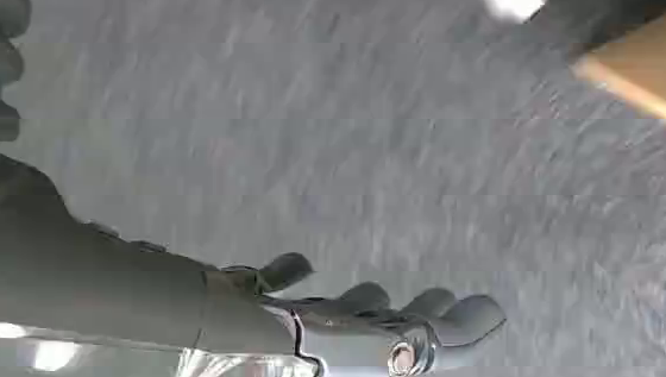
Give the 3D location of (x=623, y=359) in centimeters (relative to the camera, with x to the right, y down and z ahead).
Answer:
(49.0, 28.8, 84.2)

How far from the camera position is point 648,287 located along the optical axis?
78.8 centimetres

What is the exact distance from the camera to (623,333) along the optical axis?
2.702 feet

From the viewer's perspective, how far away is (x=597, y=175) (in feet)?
2.429

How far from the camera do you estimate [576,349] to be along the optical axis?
2.774ft

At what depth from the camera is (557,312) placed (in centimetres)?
83.2

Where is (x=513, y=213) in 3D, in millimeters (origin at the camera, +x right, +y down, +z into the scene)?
(280, 38, 782)

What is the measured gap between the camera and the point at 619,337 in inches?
32.56

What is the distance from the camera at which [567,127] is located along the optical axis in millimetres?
726

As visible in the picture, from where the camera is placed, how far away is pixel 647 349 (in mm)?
826

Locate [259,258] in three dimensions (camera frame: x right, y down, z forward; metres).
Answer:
(-0.119, 0.115, 0.871)

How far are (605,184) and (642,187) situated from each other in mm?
55

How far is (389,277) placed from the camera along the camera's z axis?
85.1cm
